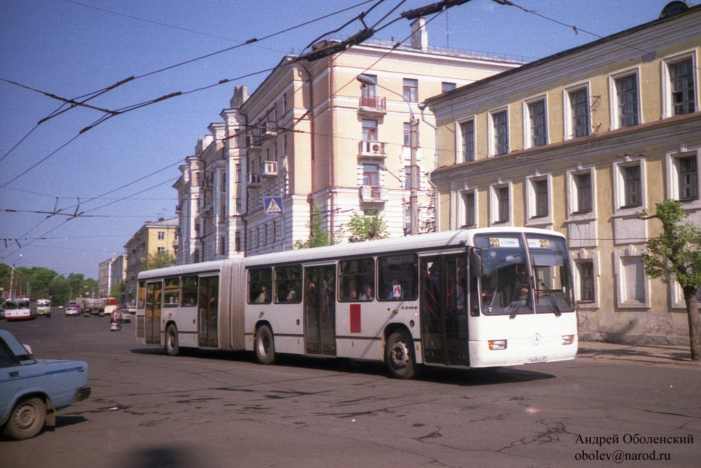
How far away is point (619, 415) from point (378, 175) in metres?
39.8

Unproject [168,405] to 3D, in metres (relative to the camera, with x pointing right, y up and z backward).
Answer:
(-2.89, -2.72, -11.27)

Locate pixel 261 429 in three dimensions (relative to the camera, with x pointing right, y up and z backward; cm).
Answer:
(-112, -246, -896)

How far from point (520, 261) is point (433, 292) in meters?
1.74

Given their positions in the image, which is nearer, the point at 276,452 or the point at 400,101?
the point at 276,452

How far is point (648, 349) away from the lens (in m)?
21.7

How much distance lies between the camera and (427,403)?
1084cm

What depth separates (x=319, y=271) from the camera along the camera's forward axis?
55.2 ft

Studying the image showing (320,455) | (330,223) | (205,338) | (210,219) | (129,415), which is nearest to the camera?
(320,455)

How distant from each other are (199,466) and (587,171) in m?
22.1

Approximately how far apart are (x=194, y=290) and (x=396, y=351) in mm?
9258

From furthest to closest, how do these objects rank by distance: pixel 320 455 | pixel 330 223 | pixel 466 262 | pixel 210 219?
pixel 210 219, pixel 330 223, pixel 466 262, pixel 320 455

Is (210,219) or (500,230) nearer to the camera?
(500,230)

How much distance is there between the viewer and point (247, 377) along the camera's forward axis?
15422 mm

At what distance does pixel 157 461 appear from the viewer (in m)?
7.30

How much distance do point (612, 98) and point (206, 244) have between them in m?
58.1

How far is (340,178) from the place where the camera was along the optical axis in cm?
4662

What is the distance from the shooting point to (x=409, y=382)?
13.7m

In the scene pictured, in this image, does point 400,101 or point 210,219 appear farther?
point 210,219

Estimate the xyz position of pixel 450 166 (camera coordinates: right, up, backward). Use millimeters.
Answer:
(4461, 3005, -31891)

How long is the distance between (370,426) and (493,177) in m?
22.3

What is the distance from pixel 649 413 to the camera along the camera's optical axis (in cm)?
941

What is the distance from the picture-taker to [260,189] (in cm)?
5772
